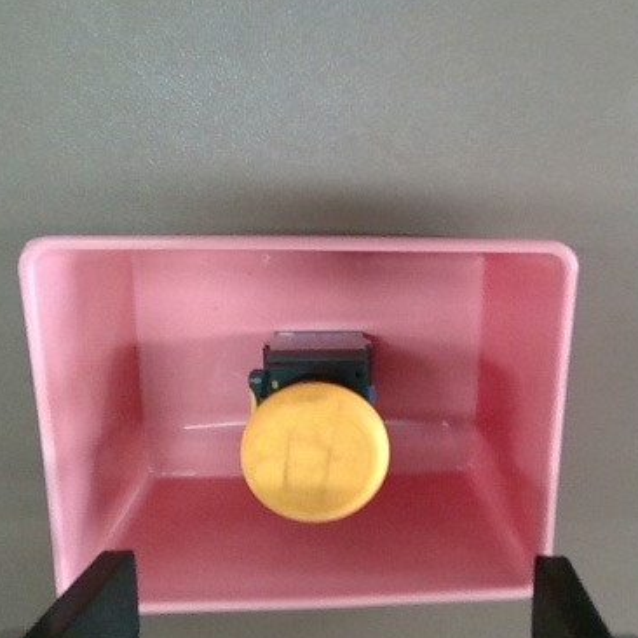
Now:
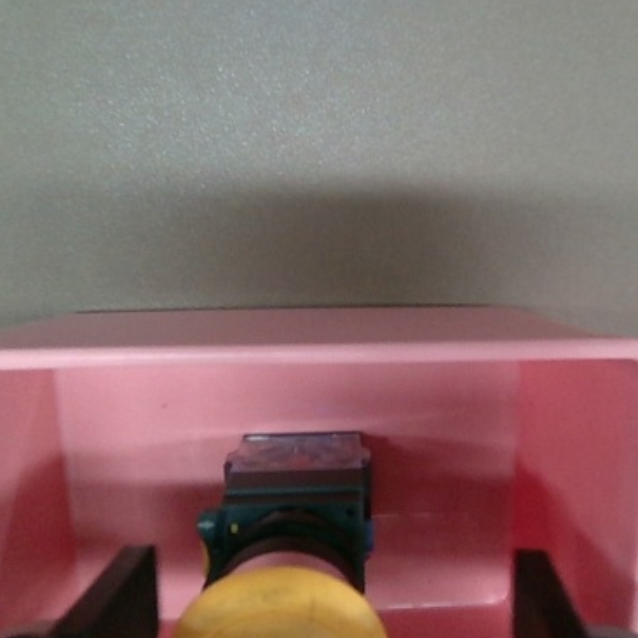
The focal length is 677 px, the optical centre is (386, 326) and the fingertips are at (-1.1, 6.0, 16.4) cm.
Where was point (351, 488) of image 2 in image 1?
[358, 359]
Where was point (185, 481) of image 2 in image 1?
[230, 368]
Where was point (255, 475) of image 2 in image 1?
[287, 351]
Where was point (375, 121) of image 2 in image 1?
[379, 95]
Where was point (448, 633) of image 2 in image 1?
[429, 488]
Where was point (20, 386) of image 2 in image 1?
[114, 284]
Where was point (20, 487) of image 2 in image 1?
[114, 358]
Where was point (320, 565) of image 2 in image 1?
[343, 387]
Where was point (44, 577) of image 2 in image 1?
[126, 430]
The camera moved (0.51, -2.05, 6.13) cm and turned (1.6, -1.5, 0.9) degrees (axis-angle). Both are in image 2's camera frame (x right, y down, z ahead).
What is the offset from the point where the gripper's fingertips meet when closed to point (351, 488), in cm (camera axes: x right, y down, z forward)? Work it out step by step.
Same point in image 1: (358, 359)
Lens distortion: small
Corrected for the turn = (358, 359) rotated by (-1.6, 1.5, -0.9) degrees = (376, 378)
Parallax in y = 378 − 488 = -110 px
Pixels from centre = 378 − 326 = 52 px
Depth = (focal length × move down − pixels from centre × move ahead) ÷ parallax = (677 × (-2.05) − 52 × 6.13) ÷ (-110) = (-1387.85 − 318.76) ÷ (-110) = -1706.61 ÷ (-110) = 15.5 cm
Right of the camera = (x − centre x) × depth ÷ focal length = (351 − 386) × 15.5 ÷ 677 = -0.8 cm
Down from the camera = (y − centre y) × depth ÷ focal length = (488 − 326) × 15.5 ÷ 677 = 3.7 cm
Offset = (right, down, depth) − fingertips = (-0.8, 3.7, 15.5) − (-1.1, 6.0, 16.4) = (0.3, -2.3, -0.9) cm
Between the fingers? no
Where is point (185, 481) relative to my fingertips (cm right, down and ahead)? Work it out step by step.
Same point in image 1: (230, 368)
Lens distortion: small
Corrected for the turn = (230, 368) rotated by (-1.6, 1.5, -0.9) degrees = (249, 389)
Parallax in y = 389 − 481 = -92 px
Pixels from centre = 389 − 326 = 63 px
Depth = (focal length × move down − pixels from centre × move ahead) ÷ parallax = (677 × (-2.05) − 63 × 6.13) ÷ (-92) = (-1387.85 − 386.19) ÷ (-92) = -1774.04 ÷ (-92) = 19.3 cm
Right of the camera = (x − centre x) × depth ÷ focal length = (185 − 386) × 19.3 ÷ 677 = -5.7 cm
Down from the camera = (y − centre y) × depth ÷ focal length = (481 − 326) × 19.3 ÷ 677 = 4.4 cm
Offset = (right, down, depth) − fingertips = (-5.7, 4.4, 19.3) − (-1.1, 6.0, 16.4) = (-4.6, -1.6, 2.9) cm
Between the fingers? no
